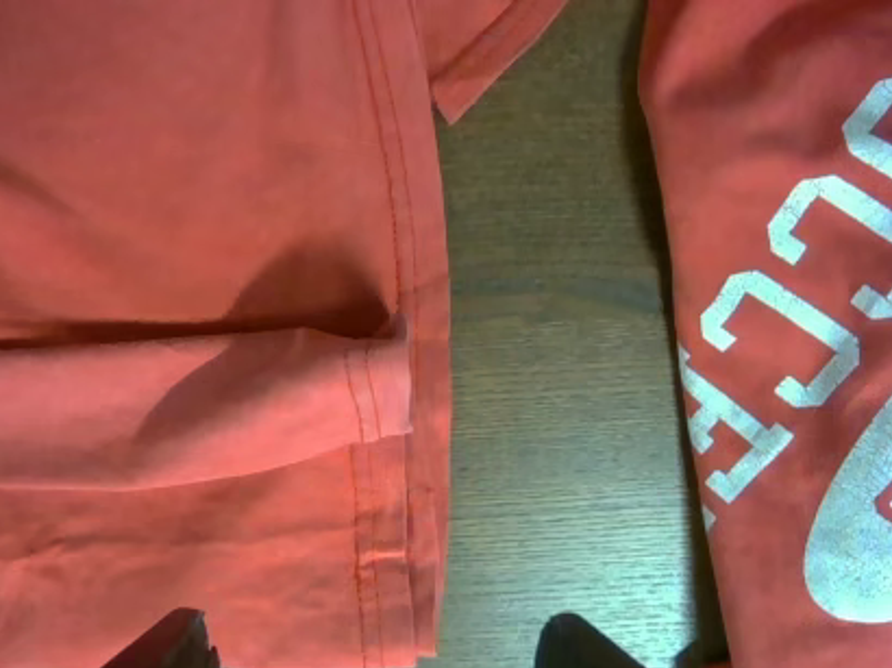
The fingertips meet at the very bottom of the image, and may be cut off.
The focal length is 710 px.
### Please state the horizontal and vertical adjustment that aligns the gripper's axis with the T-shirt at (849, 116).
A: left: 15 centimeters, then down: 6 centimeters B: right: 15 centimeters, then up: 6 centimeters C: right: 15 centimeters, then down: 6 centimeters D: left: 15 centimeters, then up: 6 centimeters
B

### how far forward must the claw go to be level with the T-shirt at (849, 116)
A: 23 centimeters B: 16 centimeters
B

